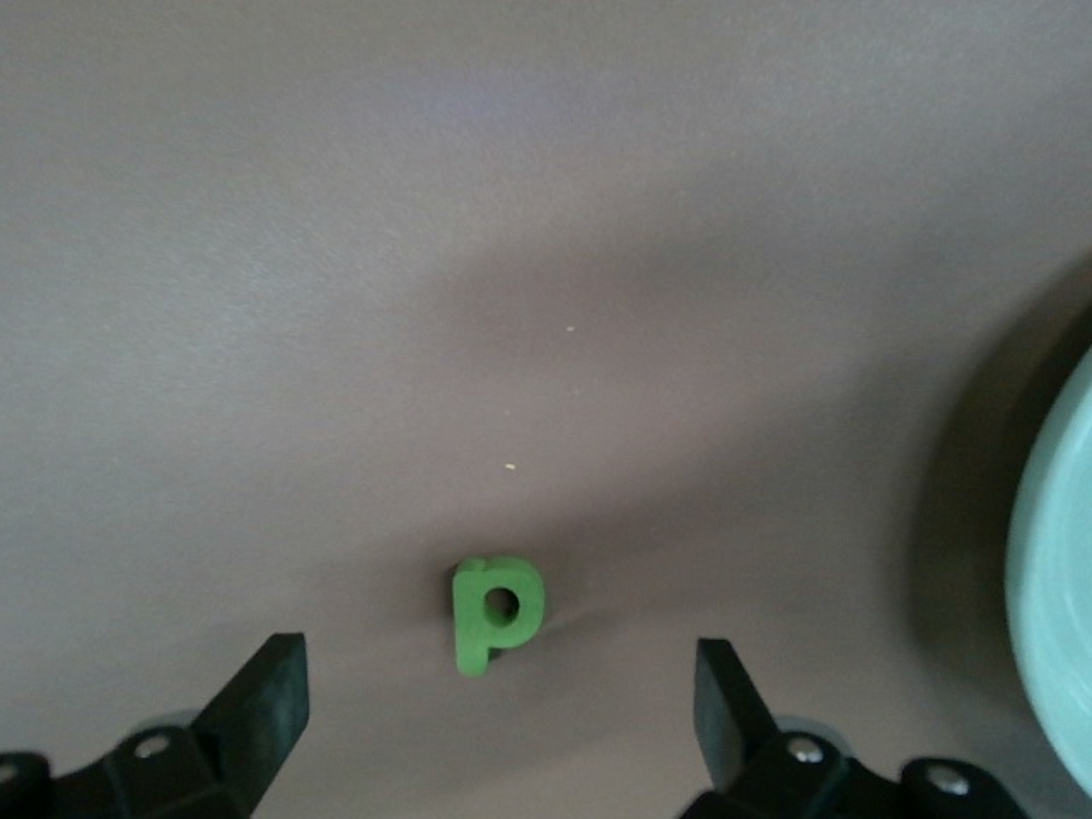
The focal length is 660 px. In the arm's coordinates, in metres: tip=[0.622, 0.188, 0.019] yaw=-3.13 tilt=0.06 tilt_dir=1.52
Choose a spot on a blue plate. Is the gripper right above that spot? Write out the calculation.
Blue plate: pixel (1048, 572)
Where the gripper would land: (510, 620)
Error right in the picture ≈ 0.142 m
Error up in the picture ≈ 0.013 m
Picture right, in the arm's axes = (cos(yaw), sin(yaw)) = (cos(-3.13), sin(-3.13)) = (-1.000, -0.012)
Picture up, in the arm's axes = (-sin(yaw), cos(yaw)) = (0.012, -1.000)
Move = error right × picture right + error up × picture up = 0.142 × (-1.000, -0.012) + 0.013 × (0.012, -1.000) = (-0.142, -0.015) m
Goal = tip + move = (0.622, 0.188) + (-0.142, -0.015) = (0.480, 0.173) m
Length of the move = √((-0.142)² + (-0.015)²) = 0.143 m
Lined up (within 0.02 m)? 0.143 ≥ 0.02, so no
